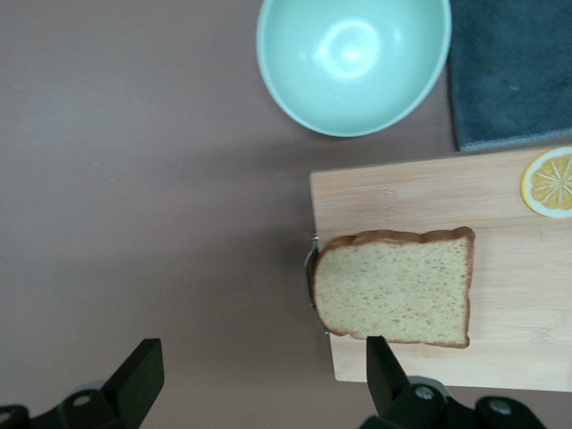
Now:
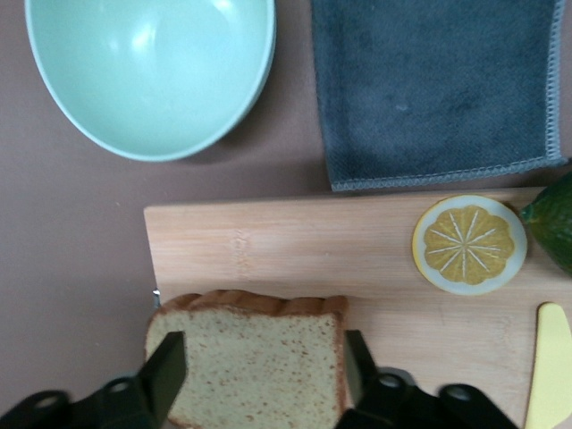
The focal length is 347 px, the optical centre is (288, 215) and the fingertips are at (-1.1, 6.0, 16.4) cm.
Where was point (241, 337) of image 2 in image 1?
[394, 261]
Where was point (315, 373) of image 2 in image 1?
[449, 282]
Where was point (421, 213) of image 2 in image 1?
[529, 162]
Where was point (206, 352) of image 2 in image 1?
[365, 275]
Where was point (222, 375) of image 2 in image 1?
[376, 291]
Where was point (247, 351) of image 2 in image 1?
[398, 271]
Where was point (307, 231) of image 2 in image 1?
[442, 181]
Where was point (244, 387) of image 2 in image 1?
[393, 298]
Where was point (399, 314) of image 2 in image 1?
[508, 236]
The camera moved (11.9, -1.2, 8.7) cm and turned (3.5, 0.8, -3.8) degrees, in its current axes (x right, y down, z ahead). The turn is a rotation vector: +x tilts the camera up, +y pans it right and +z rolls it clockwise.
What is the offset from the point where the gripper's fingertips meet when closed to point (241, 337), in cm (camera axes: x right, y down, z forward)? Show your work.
In image 1: (394, 261)
Lens distortion: small
With the camera's turn undone = (394, 261) rotated by (-3.5, -0.8, 3.8) degrees = (386, 289)
Disparity in x = 386 − 241 = 145 px
Pixels from centre = 386 − 288 = 98 px
Depth = (focal length × move right − pixels from centre × move ahead) ÷ disparity = (347 × 11.9 − 98 × 8.7) ÷ 145 = (4129.3 − 852.6) ÷ 145 = 3276.7 ÷ 145 = 22.6 cm
Right of the camera = (x − centre x) × depth ÷ focal length = (241 − 288) × 22.6 ÷ 347 = -3.1 cm
Down from the camera = (y − centre y) × depth ÷ focal length = (337 − 215) × 22.6 ÷ 347 = 7.9 cm
Offset = (right, down, depth) − fingertips = (-3.1, 7.9, 22.6) − (-1.1, 6.0, 16.4) = (-2.0, 1.9, 6.2) cm
If I closed now, would that point be between the fingertips? no
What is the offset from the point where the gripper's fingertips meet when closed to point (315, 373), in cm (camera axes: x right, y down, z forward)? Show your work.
In image 1: (449, 282)
Lens distortion: small
With the camera's turn undone = (449, 282) rotated by (-3.5, -0.8, 3.8) degrees = (440, 314)
Disparity in x = 440 − 315 = 125 px
Pixels from centre = 440 − 288 = 152 px
Depth = (focal length × move right − pixels from centre × move ahead) ÷ disparity = (347 × 11.9 − 152 × 8.7) ÷ 125 = (4129.3 − 1322.4) ÷ 125 = 2806.9 ÷ 125 = 22.5 cm
Right of the camera = (x − centre x) × depth ÷ focal length = (315 − 288) × 22.5 ÷ 347 = 1.8 cm
Down from the camera = (y − centre y) × depth ÷ focal length = (373 − 215) × 22.5 ÷ 347 = 10.2 cm
Offset = (right, down, depth) − fingertips = (1.8, 10.2, 22.5) − (-1.1, 6.0, 16.4) = (2.9, 4.2, 6.1) cm
If I closed now, would that point be between the fingertips? no
